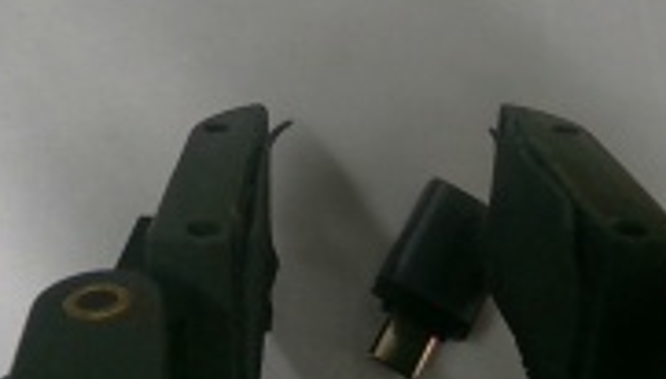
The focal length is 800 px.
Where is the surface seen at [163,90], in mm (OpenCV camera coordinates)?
(-26, -15, 121)

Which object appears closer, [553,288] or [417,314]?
[553,288]

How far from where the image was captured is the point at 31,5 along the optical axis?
121 millimetres

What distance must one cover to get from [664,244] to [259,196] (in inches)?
1.60

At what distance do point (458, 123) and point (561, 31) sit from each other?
0.023 m

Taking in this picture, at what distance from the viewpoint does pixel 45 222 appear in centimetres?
11.5

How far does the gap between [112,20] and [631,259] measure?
8.6 centimetres

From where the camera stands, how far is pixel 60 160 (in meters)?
0.117

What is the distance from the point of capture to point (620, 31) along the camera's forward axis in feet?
0.423

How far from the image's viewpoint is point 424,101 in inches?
4.88

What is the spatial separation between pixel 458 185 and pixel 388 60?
0.022 meters

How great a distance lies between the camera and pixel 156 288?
0.231ft

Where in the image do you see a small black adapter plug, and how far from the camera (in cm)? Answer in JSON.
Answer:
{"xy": [428, 281], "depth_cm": 11.0}

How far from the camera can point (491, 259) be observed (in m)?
0.109

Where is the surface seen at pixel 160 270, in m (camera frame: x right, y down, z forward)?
(-0.016, 0.007, 0.072)

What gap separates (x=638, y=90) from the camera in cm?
12.7

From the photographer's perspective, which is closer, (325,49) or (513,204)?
(513,204)
